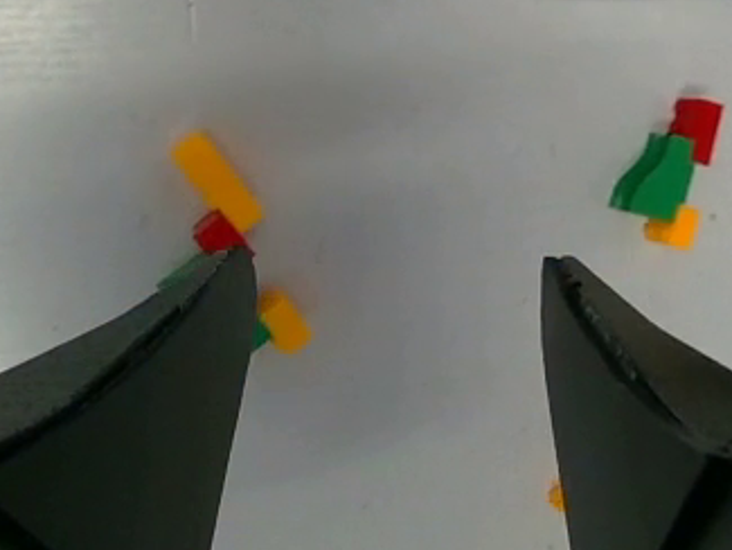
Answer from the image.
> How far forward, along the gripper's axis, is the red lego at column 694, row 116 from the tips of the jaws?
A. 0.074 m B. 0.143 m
B
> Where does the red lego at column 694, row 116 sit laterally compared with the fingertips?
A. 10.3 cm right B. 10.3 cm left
A
